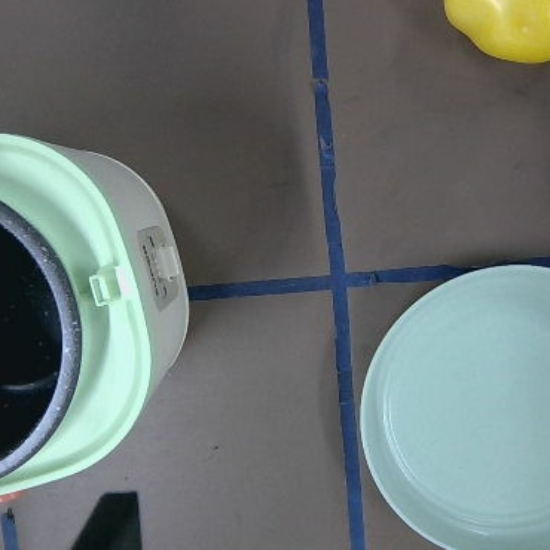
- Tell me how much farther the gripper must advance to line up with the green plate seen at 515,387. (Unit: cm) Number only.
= 30.1
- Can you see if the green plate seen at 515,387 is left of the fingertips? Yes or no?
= No
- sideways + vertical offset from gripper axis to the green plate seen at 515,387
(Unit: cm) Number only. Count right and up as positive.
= 13.6, -6.1
